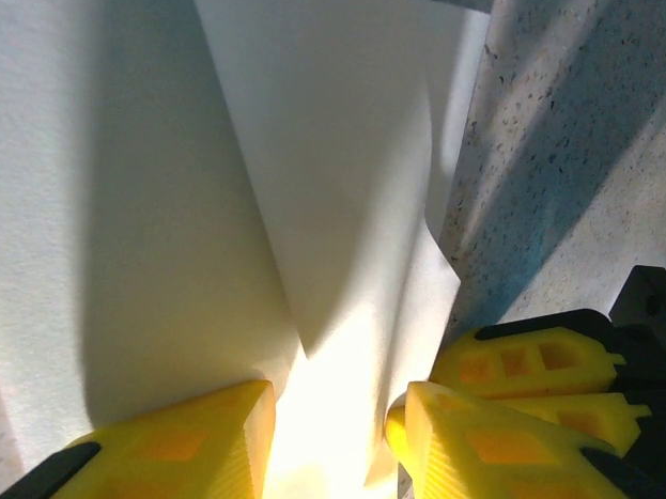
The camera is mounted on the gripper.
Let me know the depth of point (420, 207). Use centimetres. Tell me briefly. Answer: The camera sees point (420, 207) at a depth of 10.2cm.
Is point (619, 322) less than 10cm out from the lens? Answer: no
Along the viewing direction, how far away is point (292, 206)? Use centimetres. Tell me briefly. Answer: The range from the camera to point (292, 206) is 7.7cm.
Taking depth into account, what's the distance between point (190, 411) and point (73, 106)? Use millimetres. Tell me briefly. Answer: The distance of point (190, 411) from point (73, 106) is about 53mm.
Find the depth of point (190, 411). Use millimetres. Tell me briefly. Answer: The distance from the camera to point (190, 411) is 75mm.
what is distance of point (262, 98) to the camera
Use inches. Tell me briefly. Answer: In this image, the depth of point (262, 98) is roughly 2.6in.
